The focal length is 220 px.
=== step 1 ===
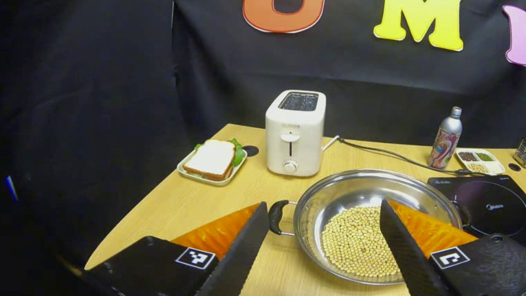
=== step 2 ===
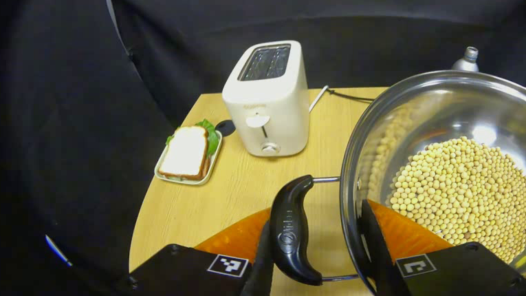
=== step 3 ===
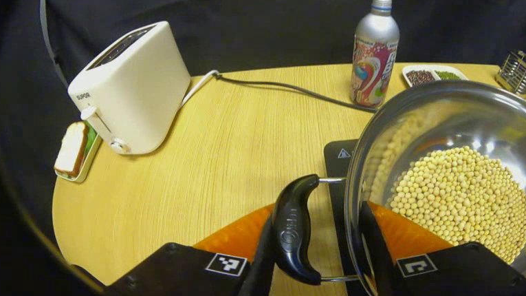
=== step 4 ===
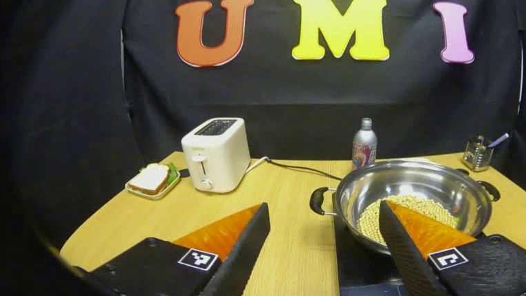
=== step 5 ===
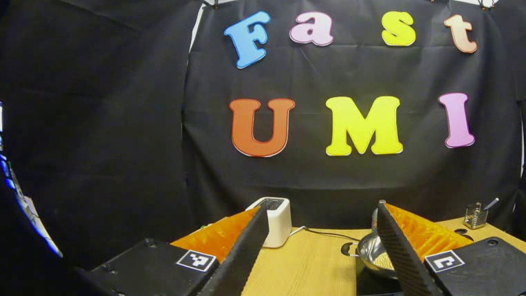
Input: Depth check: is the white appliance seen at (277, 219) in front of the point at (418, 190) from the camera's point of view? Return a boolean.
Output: True
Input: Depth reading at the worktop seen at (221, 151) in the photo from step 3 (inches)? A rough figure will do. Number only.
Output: 12
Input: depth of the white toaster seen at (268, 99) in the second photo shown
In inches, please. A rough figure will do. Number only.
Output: 12
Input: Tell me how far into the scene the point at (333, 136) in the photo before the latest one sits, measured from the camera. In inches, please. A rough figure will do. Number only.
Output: 29
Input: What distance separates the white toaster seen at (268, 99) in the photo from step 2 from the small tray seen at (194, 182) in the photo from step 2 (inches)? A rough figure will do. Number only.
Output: 9
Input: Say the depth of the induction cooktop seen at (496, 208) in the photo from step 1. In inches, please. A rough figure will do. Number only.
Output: 9
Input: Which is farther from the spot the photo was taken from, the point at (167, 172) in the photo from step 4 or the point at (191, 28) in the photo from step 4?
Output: point at (191, 28) in the photo from step 4
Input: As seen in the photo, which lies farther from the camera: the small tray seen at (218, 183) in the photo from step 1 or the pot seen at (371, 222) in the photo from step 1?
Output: small tray
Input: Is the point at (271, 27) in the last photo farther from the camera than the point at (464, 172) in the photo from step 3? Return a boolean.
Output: True
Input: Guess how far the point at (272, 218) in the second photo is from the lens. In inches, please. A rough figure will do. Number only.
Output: 5
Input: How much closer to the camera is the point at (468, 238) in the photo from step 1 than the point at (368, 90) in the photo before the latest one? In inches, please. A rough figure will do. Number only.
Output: 23
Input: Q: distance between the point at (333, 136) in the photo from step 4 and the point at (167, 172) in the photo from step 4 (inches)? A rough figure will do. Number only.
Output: 22
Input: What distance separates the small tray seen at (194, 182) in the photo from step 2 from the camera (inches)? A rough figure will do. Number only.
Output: 16
